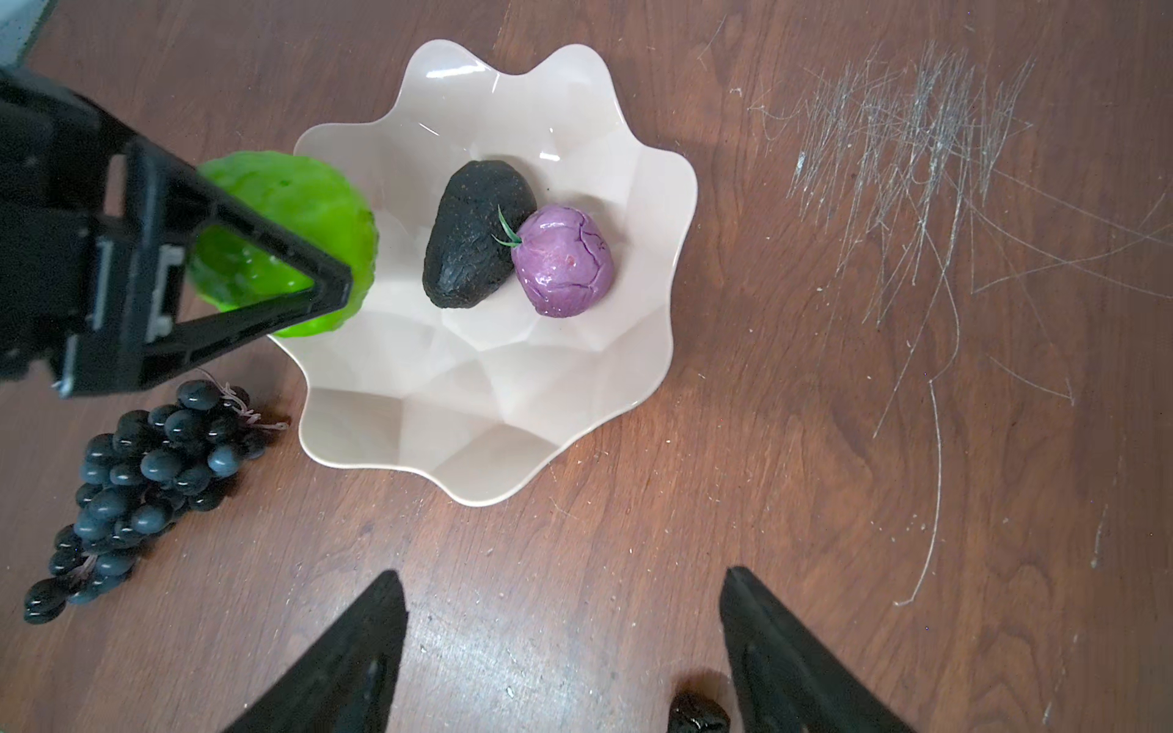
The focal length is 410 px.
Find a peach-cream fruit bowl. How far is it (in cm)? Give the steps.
Pixel: (507, 413)
Edges: (461, 503), (506, 73)
Size in pixels = √((506 - 461)² + (503 - 73)²) = 432 px
True size ≈ 23.8 cm
Depth = focal length × true size / size in pixels = 410 × 23.8 / 432 = 22.6 cm
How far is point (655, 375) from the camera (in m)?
0.19
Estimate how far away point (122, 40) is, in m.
0.41
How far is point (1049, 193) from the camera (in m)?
0.24
